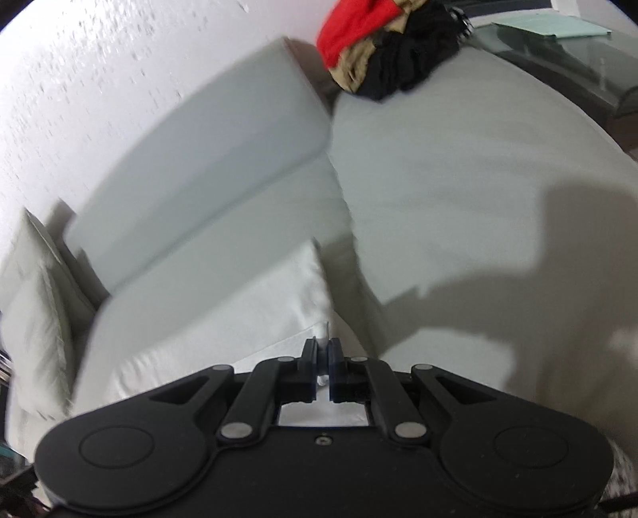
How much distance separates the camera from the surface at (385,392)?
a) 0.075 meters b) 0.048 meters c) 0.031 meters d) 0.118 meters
a
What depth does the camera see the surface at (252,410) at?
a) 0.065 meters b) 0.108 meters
a
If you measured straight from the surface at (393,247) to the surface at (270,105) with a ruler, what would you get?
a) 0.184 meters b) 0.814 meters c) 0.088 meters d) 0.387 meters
d
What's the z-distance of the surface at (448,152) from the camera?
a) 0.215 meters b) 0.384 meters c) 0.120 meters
a
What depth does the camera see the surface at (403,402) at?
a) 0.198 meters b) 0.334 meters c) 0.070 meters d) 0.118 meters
c
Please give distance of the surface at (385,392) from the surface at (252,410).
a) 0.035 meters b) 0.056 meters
a
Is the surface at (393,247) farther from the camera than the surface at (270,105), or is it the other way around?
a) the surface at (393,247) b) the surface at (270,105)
b
